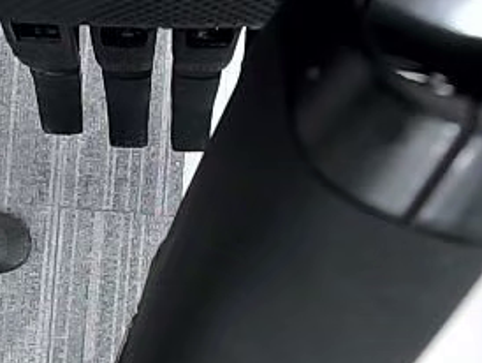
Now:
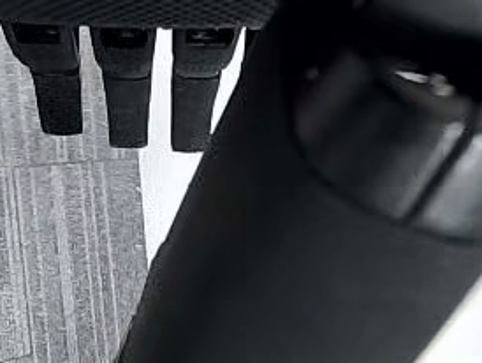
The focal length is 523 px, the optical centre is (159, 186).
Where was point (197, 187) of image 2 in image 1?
on the gripper
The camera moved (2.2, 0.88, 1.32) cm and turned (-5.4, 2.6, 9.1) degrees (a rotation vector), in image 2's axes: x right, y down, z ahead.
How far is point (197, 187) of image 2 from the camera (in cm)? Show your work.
Same point in image 1: it moves with the camera, so can't triangulate
Depth by eye ≈ 4.9 cm
